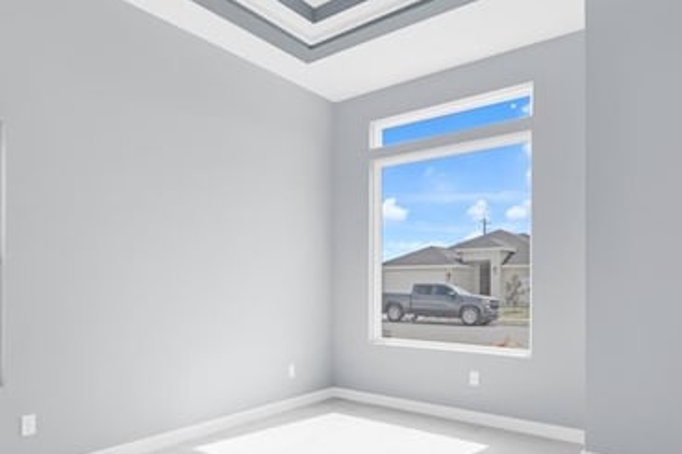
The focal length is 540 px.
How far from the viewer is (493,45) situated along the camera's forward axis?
14.7 feet

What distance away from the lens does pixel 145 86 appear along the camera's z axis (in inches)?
147

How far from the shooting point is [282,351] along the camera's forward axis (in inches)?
188

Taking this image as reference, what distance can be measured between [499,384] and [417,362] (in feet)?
2.47

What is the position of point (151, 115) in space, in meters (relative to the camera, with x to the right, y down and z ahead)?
(-1.35, -0.77, 3.75)

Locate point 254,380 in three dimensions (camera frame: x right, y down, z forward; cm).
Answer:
(-75, 132, 444)

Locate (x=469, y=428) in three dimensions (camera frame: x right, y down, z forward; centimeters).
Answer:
(102, 163, 428)

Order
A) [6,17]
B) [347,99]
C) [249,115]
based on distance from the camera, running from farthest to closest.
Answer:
[347,99]
[249,115]
[6,17]

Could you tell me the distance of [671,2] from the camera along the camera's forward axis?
3528mm

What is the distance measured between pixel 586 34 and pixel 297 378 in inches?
139

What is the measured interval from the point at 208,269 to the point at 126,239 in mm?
760

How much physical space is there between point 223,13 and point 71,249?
1.98m

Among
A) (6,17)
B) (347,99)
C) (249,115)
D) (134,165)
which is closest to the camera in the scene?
(6,17)

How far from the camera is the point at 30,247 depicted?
2974 mm

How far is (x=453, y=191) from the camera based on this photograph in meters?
4.99

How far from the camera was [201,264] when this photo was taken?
4037 mm

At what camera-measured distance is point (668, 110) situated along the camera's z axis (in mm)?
3481

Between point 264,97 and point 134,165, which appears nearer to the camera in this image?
point 134,165

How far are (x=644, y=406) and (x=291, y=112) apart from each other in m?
3.63

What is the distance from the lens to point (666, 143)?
11.4ft

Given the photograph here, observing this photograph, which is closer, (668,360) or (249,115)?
(668,360)

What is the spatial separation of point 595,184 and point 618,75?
69 centimetres

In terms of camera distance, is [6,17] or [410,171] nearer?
[6,17]
